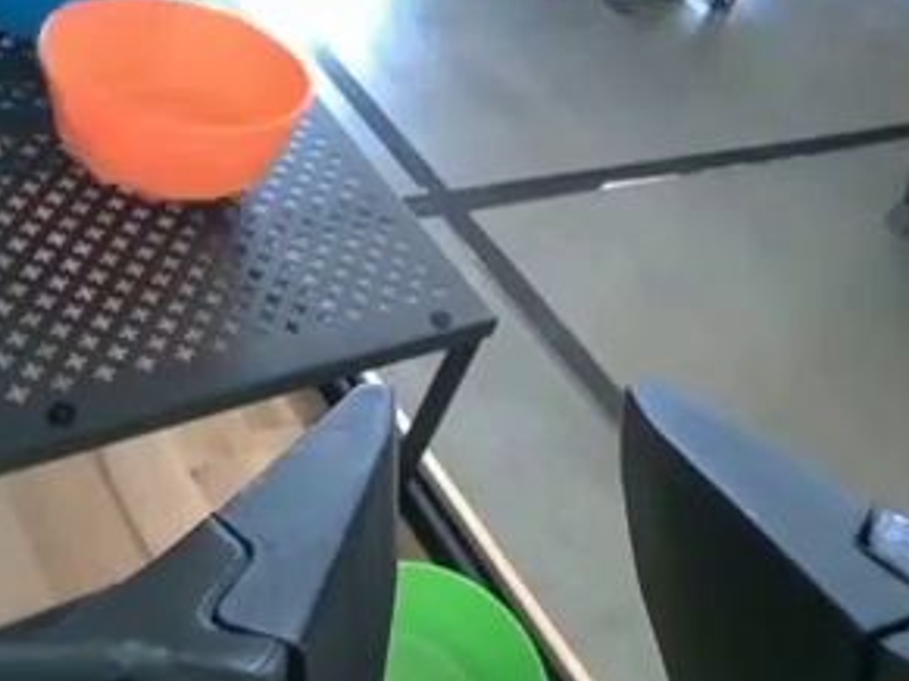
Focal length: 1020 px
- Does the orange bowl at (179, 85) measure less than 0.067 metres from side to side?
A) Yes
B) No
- B
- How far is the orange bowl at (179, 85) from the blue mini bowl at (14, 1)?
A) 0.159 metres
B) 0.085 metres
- B
